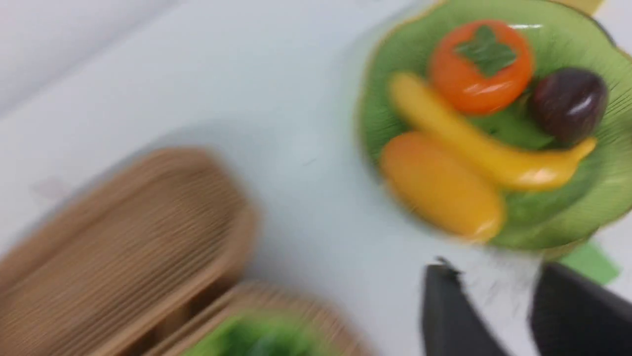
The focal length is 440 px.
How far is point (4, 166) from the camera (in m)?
0.52
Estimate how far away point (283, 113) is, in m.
0.48
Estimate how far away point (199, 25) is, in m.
0.53
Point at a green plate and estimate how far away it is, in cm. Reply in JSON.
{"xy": [556, 218], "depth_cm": 39.6}
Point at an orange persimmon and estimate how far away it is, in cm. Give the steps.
Position in the image: (481, 61)
Endpoints: (447, 100), (516, 31)
Apparent span = sqrt((516 - 447)^2 + (100 - 31)^2) = 98 px
Actual span ≈ 8.4 cm
Distance from the camera = focal length * actual span / apparent span = 440 * 8.4 / 98 = 37.7 cm
